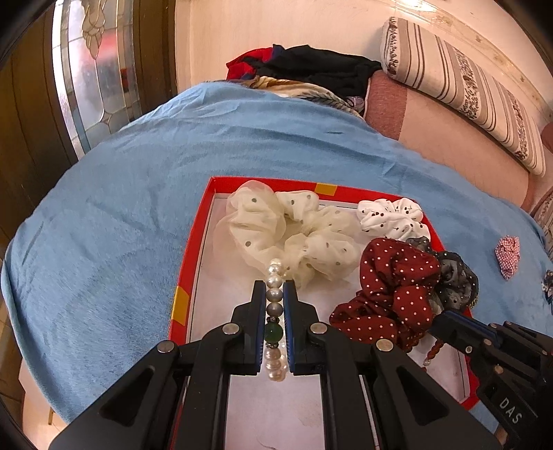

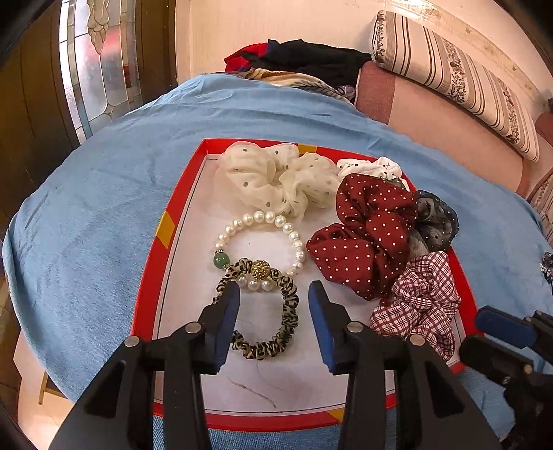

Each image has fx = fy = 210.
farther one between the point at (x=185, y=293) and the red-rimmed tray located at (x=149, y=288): the point at (x=185, y=293)
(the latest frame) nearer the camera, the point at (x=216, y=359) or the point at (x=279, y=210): the point at (x=216, y=359)
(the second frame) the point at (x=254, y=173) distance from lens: 180mm
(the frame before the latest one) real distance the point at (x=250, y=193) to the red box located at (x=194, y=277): 85mm
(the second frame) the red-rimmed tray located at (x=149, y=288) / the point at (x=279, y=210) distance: 117mm
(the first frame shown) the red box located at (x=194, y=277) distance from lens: 159mm
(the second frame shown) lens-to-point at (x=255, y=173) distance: 180mm
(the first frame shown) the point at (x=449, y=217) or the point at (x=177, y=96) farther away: the point at (x=177, y=96)
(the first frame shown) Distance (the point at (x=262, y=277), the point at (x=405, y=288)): 110mm
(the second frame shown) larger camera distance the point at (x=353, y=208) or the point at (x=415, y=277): the point at (x=353, y=208)
